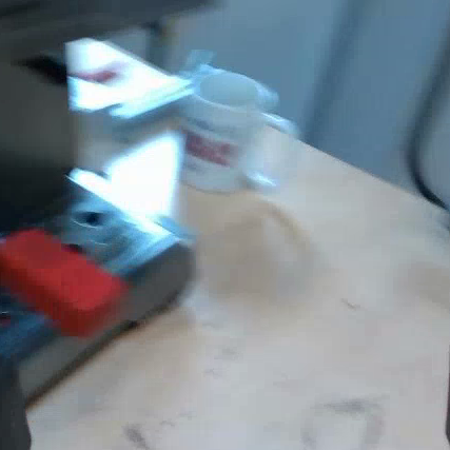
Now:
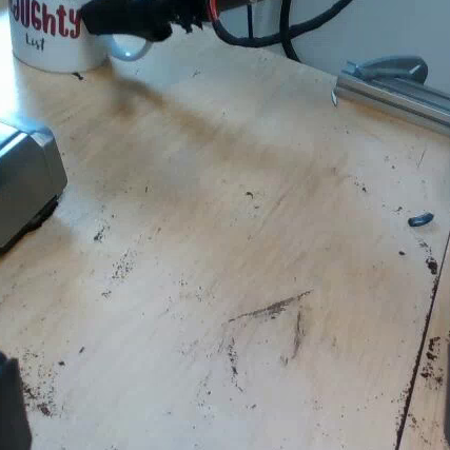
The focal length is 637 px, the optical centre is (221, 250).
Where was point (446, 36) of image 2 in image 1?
out of view
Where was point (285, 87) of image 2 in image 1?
[400, 217]
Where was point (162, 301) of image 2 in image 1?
[256, 385]
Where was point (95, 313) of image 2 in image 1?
[200, 385]
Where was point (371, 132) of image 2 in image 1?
out of view
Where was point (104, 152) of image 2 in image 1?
[231, 256]
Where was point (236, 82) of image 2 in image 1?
[355, 208]
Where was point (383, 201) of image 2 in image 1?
out of view
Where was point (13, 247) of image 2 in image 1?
[145, 322]
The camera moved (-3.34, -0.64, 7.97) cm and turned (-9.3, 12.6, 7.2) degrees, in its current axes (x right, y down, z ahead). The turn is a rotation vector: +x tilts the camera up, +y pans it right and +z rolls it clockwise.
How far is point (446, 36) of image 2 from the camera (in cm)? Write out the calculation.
In image 1: out of view, so can't triangulate
Estimated depth ≈ 101.5 cm
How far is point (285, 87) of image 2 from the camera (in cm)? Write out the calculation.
In image 1: (400, 217)
Lens distortion: small
Without the rotation = (400, 217) rotated by (9.3, -12.6, -7.2) degrees = (246, 101)
Disparity in x = 246 - 285 = -39 px
Pixels from centre = 246 - 221 = 25 px
Depth = (focal length · move right - pixels from centre · move ahead) / disparity = (637 · (-3.34) - 25 · 7.97) / (-39) = (-2127.58 - 199.25) / (-39) = -2326.83 / (-39) = 59.7 cm
